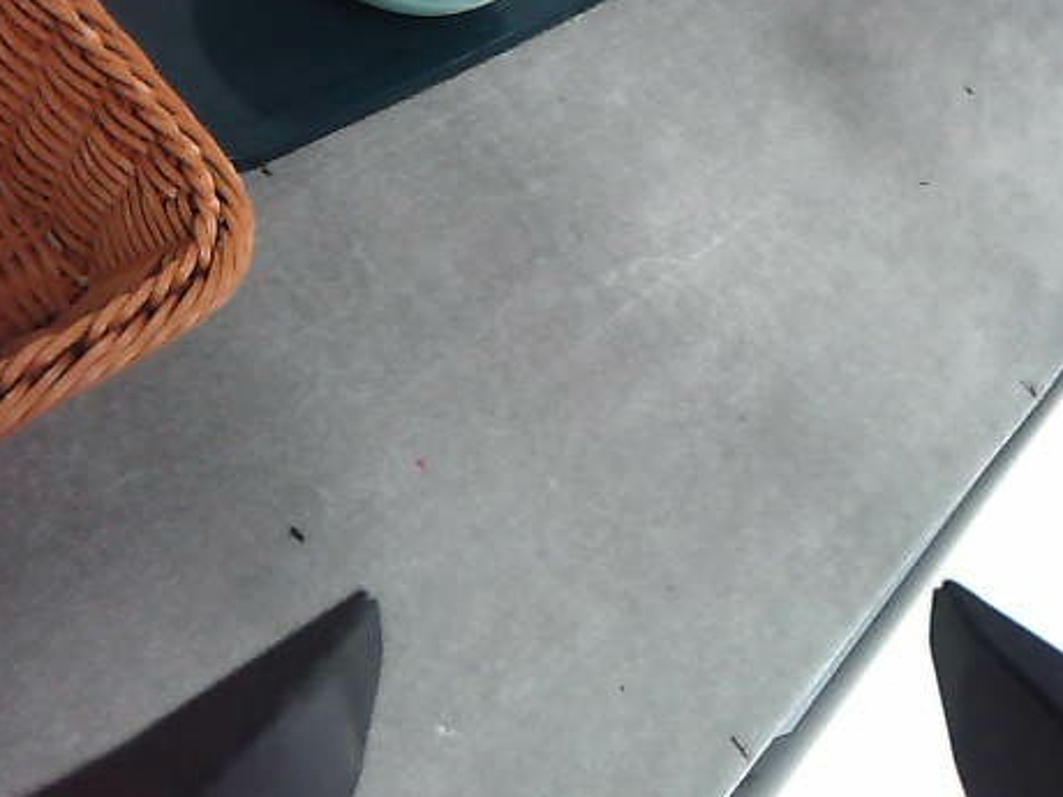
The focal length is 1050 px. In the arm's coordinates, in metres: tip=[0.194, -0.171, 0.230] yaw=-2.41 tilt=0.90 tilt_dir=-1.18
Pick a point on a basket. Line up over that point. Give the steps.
Basket: pixel (40, 225)
Where the gripper would land: (380, 790)
Error right in the image ≈ -0.117 m
Error up in the image ≈ 0.145 m
Image right, in the arm's axes = (cos(yaw), sin(yaw)) = (cos(-2.41), sin(-2.41)) = (-0.744, -0.668)
Image up, in the arm's axes = (-sin(yaw), cos(yaw)) = (0.668, -0.744)
Move = error right × image right + error up × image up = -0.117 × (-0.744, -0.668) + 0.145 × (0.668, -0.744) = (0.184, -0.030) m
Goal = tip + move = (0.194, -0.171) + (0.184, -0.030) = (0.378, -0.201) m
Distance to move = √(0.184² + (-0.030)²) = 0.186 m
Lined up before the move (within 0.02 m)? 0.186 ≥ 0.02, so no
